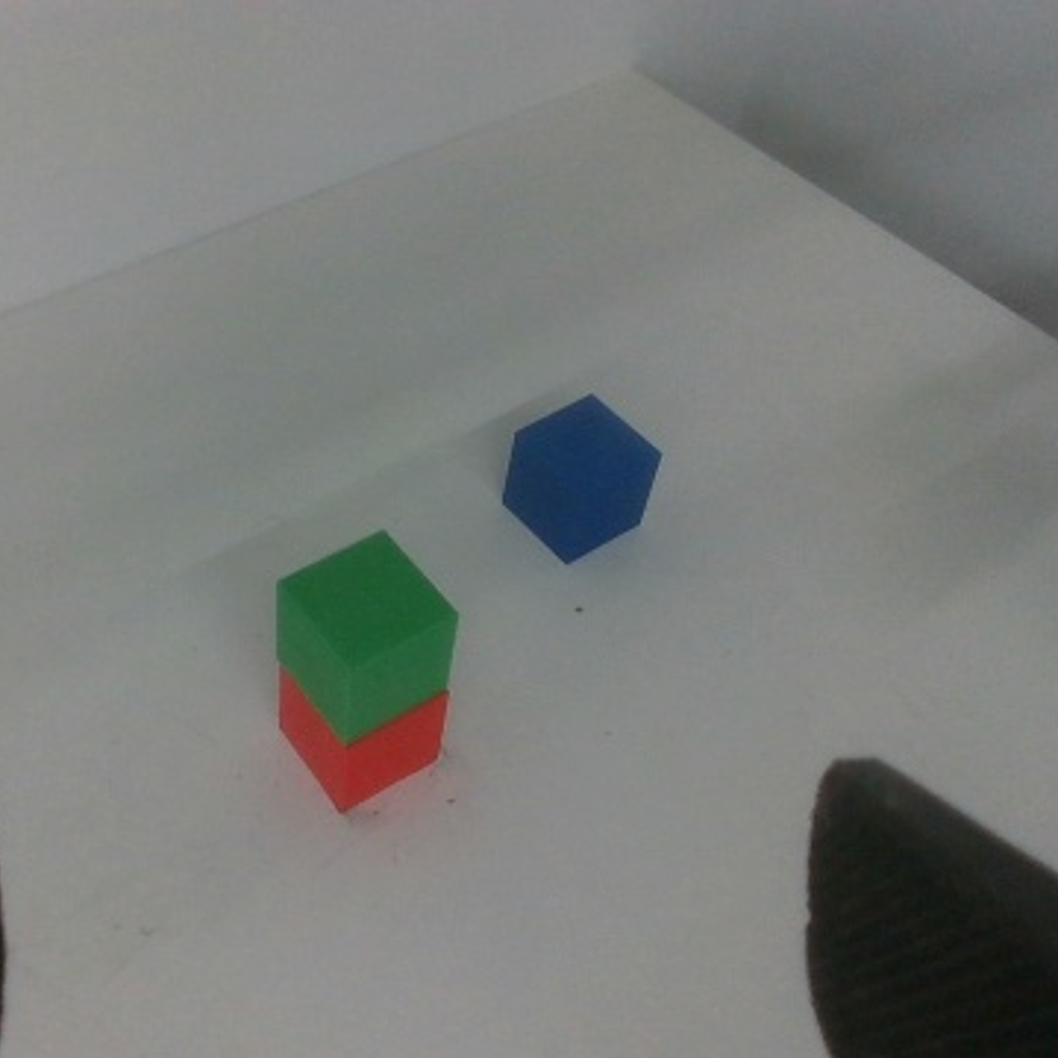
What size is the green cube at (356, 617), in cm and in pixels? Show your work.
Physical size ≈ 6.7 cm
Edge pixels: (322, 559), (410, 708)
Size in pixels = sqrt((410 - 322)^2 + (708 - 559)^2) = 173 px
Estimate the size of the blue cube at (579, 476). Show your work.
Physical size ≈ 7.2 cm
Edge pixels: (526, 426), (633, 527)
Size in pixels = sqrt((633 - 526)^2 + (527 - 426)^2) = 147 px
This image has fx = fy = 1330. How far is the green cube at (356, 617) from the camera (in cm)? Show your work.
Distance = focal length * physical size / size in pixels = 1330 * 6.7 / 173 = 51.5 cm
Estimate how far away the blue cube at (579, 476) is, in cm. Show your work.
Distance = focal length * physical size / size in pixels = 1330 * 7.2 / 147 = 65.1 cm
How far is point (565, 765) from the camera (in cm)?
56.3
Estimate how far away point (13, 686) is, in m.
0.586
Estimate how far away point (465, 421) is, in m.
0.695
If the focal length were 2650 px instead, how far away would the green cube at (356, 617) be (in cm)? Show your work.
Distance = focal length * physical size / size in pixels = 2650 * 6.7 / 173 = 102.6 cm
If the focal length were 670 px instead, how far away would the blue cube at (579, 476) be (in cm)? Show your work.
Distance = focal length * physical size / size in pixels = 670 * 7.2 / 147 = 32.8 cm
